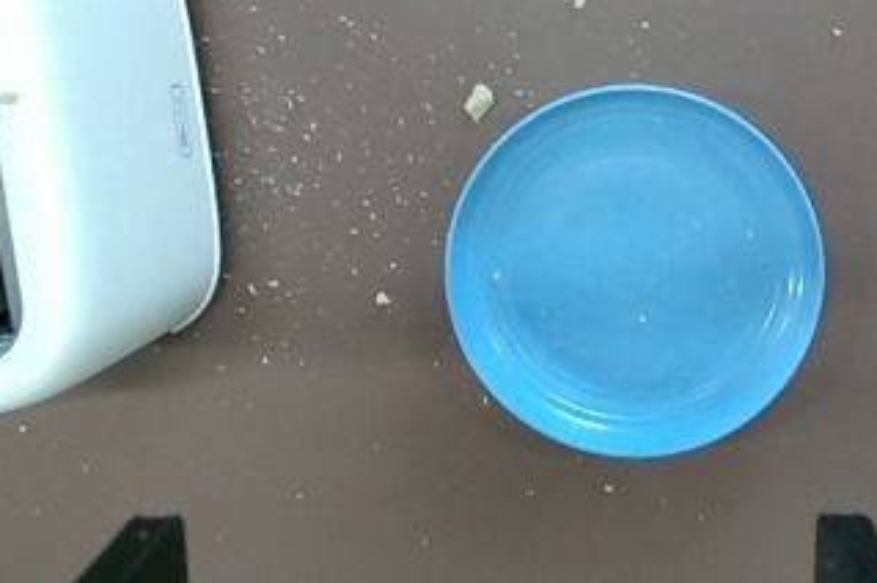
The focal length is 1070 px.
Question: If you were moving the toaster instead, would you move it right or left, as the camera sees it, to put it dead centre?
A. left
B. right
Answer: B. right

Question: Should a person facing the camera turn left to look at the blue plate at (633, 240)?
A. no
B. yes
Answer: B. yes

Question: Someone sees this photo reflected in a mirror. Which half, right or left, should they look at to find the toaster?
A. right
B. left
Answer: A. right

